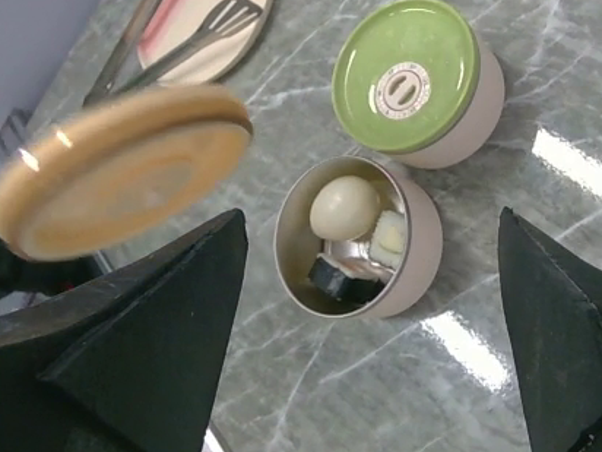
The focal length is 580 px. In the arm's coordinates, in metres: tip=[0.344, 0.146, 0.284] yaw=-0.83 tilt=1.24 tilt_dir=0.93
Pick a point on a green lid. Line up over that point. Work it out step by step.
Green lid: at (408, 76)
Where the gripper would land: (591, 293)
Offset right in the image ≈ -0.095 m
Offset up in the image ≈ 0.148 m
Image right, in the arm's axes = (cos(yaw), sin(yaw)) = (cos(-0.83), sin(-0.83)) = (0.675, -0.738)
Image up, in the arm's axes = (-sin(yaw), cos(yaw)) = (0.738, 0.675)
Move = offset right × image right + offset up × image up = -0.095 × (0.675, -0.738) + 0.148 × (0.738, 0.675) = (0.045, 0.170) m
New position = tip + move = (0.344, 0.146) + (0.045, 0.170) = (0.389, 0.316) m
Distance to move = √(0.045² + 0.170²) = 0.176 m
Already lined up (within 0.02 m)? 0.176 ≥ 0.02, so no
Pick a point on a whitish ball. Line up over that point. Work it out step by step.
Whitish ball: at (347, 206)
Where the gripper would land: (591, 293)
Offset right in the image ≈ -0.163 m
Offset up in the image ≈ 0.068 m
Image right, in the arm's axes = (cos(yaw), sin(yaw)) = (cos(-0.83), sin(-0.83)) = (0.675, -0.738)
Image up, in the arm's axes = (-sin(yaw), cos(yaw)) = (0.738, 0.675)
Move = offset right × image right + offset up × image up = -0.163 × (0.675, -0.738) + 0.068 × (0.738, 0.675) = (-0.060, 0.166) m
New position = tip + move = (0.344, 0.146) + (-0.060, 0.166) = (0.284, 0.312) m
Distance to move = √((-0.060)² + 0.166²) = 0.177 m
Already lined up (within 0.02 m)? 0.177 ≥ 0.02, so no
